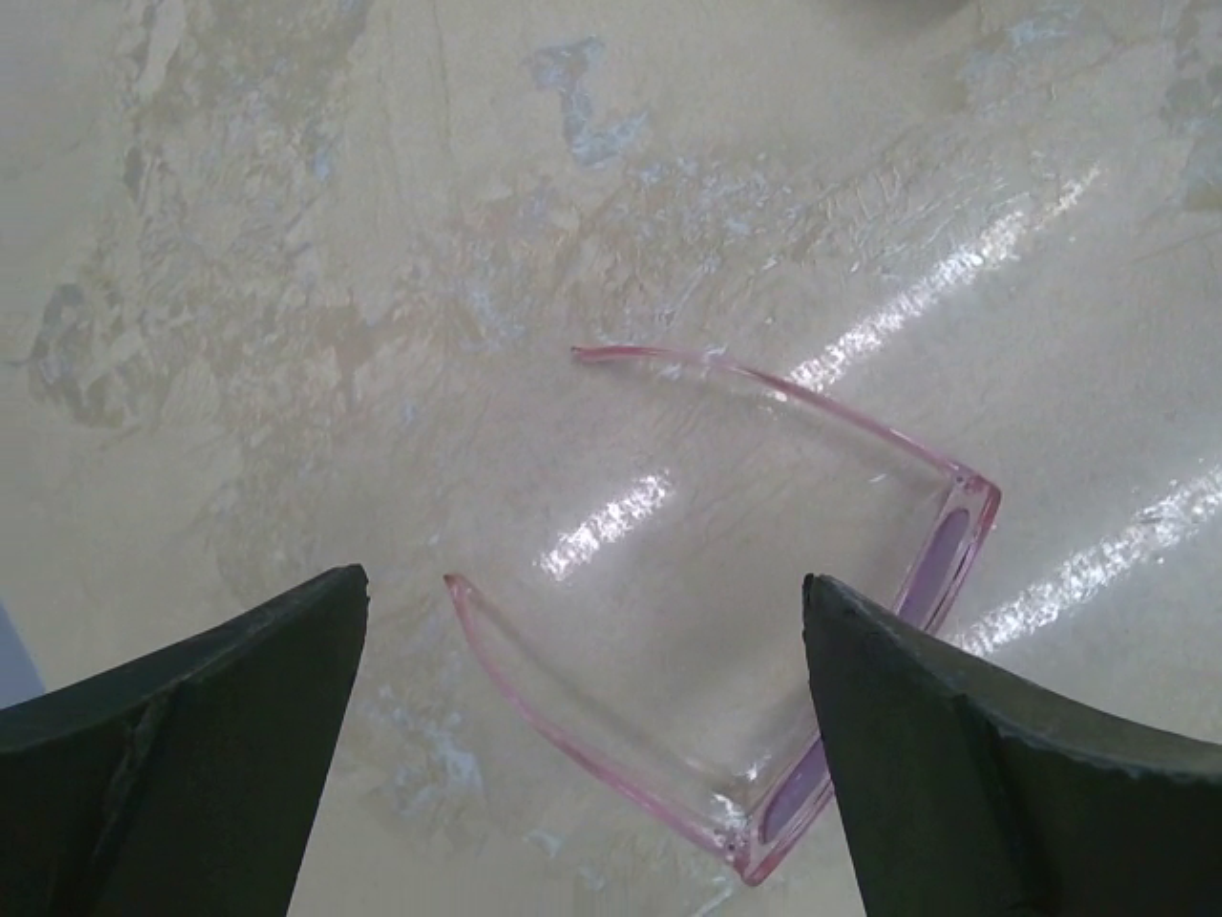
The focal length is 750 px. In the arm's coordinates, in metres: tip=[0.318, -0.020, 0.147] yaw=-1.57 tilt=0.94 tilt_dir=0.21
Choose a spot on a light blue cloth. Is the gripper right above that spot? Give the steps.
Light blue cloth: at (23, 673)
Where the gripper would land: (693, 553)
Gap right in the picture ≈ -0.311 m
Gap up in the picture ≈ -0.059 m
Picture right, in the arm's axes = (cos(yaw), sin(yaw)) = (cos(-1.57), sin(-1.57)) = (0.001, -1.000)
Picture up, in the arm's axes = (-sin(yaw), cos(yaw)) = (1.000, 0.001)
Move = gap right × picture right + gap up × picture up = -0.311 × (0.001, -1.000) + (-0.059) × (1.000, 0.001) = (-0.059, 0.311) m
Goal = tip + move = (0.318, -0.020) + (-0.059, 0.311) = (0.259, 0.291) m
Length of the move = √((-0.059)² + 0.311²) = 0.317 m
Lined up (within 0.02 m)? 0.317 ≥ 0.02, so no
